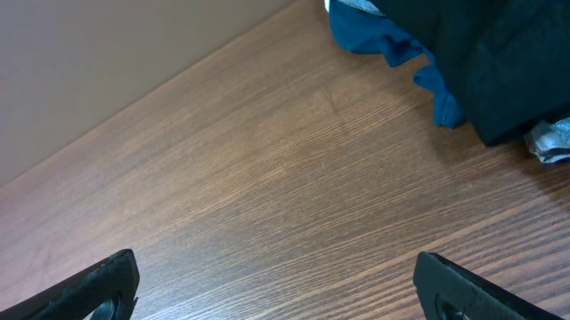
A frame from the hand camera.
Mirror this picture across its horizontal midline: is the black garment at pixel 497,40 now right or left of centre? right
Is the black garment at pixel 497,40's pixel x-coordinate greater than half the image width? yes
